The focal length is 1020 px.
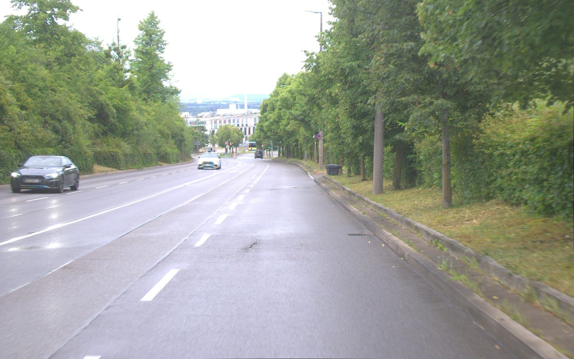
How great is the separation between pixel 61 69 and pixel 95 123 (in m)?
4.80

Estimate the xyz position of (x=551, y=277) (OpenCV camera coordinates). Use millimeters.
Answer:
(2495, 950, 9608)

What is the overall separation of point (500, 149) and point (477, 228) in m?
2.63

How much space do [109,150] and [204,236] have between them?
5493 cm

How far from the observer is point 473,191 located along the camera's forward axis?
69.1ft

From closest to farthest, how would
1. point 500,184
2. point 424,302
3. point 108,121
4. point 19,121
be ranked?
1. point 424,302
2. point 500,184
3. point 19,121
4. point 108,121

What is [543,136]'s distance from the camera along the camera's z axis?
15.3 meters

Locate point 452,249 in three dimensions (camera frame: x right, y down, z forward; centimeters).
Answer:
(231, 100, 1410)

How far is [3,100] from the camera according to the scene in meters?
43.7

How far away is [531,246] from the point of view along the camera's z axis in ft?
41.9

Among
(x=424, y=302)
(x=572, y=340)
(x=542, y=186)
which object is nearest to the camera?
(x=572, y=340)

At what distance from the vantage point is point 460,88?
791 inches

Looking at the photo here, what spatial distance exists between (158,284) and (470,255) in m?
3.99

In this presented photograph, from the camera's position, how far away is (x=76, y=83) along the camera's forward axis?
62359 mm

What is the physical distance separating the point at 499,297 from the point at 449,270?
227 centimetres

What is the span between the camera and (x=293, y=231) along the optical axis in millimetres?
20190

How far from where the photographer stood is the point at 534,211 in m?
16.2

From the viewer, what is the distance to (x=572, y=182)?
14.3m

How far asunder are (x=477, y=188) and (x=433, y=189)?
6.20m

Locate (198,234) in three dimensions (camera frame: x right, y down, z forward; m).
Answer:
(-1.63, 1.09, 19.21)

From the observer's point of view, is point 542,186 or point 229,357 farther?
point 542,186

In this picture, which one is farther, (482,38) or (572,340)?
(482,38)

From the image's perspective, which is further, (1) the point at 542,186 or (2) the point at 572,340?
(1) the point at 542,186
